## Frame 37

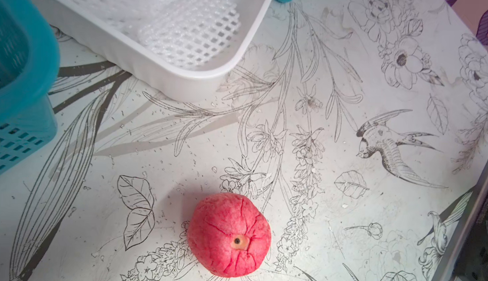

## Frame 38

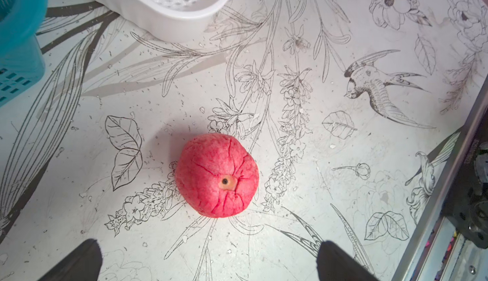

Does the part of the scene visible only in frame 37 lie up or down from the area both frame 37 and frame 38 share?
up

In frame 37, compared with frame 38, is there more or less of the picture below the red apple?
less

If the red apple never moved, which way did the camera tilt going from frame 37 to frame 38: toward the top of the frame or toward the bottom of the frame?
toward the bottom of the frame

